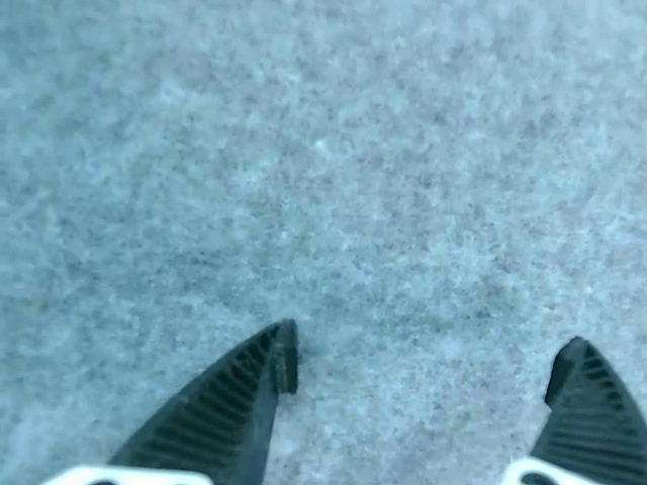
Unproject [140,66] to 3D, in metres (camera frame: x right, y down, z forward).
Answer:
(-0.047, -0.042, 0.109)

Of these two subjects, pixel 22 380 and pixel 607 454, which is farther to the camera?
pixel 22 380

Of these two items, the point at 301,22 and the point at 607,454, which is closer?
the point at 607,454

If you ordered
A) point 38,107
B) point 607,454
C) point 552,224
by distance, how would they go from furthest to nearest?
point 552,224, point 38,107, point 607,454

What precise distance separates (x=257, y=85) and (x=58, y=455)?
0.339ft

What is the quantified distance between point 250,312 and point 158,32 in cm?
7.2

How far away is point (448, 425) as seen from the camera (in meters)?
0.13

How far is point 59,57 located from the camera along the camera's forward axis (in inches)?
4.21

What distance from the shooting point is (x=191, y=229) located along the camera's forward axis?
11.3cm

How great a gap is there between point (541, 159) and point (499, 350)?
5.4 centimetres

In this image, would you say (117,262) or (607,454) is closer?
(607,454)

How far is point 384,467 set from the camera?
12.4 centimetres

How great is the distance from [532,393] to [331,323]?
0.199 ft

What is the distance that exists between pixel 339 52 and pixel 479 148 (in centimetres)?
4.5

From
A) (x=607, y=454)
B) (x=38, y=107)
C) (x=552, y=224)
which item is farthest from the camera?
(x=552, y=224)

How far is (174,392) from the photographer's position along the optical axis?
0.380ft

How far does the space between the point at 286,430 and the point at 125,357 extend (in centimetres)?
4.5

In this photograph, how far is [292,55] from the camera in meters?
0.12

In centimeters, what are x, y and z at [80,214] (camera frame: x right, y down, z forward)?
(-6.1, -0.7, 10.9)

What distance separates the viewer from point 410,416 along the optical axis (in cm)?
12.4

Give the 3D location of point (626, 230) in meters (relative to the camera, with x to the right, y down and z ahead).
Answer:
(0.084, -0.003, 0.131)

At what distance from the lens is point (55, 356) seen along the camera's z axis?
111 mm

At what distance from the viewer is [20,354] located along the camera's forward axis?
4.31 inches
